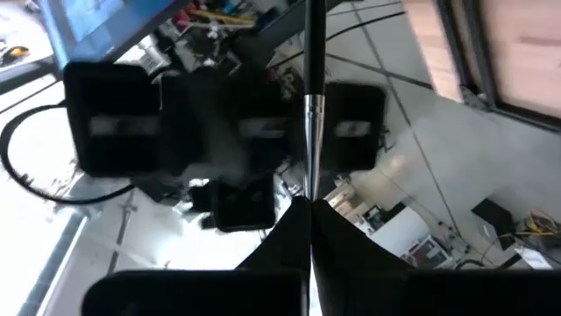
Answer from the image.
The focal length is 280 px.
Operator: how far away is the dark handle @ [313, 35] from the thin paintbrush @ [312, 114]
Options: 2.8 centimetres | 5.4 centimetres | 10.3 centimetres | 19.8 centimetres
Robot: 2.8 centimetres
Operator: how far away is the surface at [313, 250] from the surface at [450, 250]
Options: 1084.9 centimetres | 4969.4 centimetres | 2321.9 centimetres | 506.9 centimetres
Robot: 506.9 centimetres
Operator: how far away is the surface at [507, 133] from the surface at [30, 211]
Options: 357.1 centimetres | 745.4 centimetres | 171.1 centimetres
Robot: 357.1 centimetres
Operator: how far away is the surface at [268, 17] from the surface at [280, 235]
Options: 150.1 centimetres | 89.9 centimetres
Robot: 89.9 centimetres
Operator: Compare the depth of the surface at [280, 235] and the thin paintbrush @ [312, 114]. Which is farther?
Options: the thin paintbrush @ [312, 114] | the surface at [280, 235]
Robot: the thin paintbrush @ [312, 114]
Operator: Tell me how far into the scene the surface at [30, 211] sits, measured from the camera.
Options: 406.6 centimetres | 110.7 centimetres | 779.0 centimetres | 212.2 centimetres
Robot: 212.2 centimetres
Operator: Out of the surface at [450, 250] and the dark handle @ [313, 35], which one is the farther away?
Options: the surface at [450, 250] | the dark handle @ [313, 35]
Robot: the surface at [450, 250]
